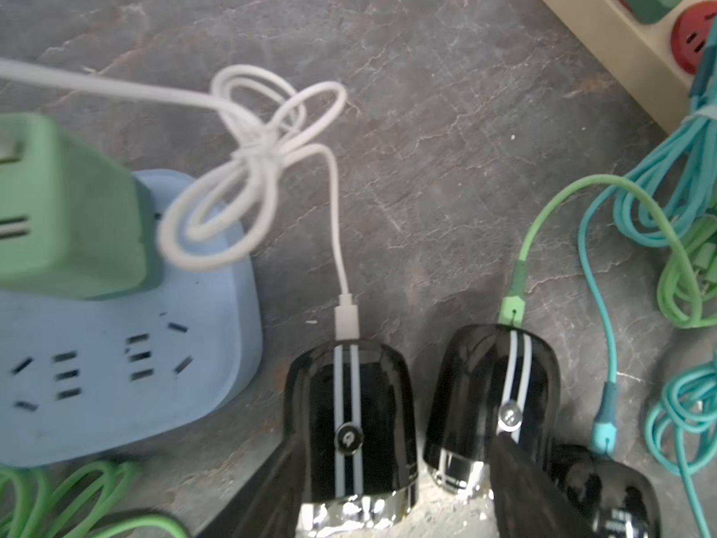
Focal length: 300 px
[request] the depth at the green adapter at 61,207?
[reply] About 8.0 cm.
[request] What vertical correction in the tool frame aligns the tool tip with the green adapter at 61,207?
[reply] Up: 6.6 cm.
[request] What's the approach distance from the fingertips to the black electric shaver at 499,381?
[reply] About 3.2 cm.
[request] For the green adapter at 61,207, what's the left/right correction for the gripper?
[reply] Left: 8.9 cm.
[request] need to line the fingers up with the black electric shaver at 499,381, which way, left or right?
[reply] Right.
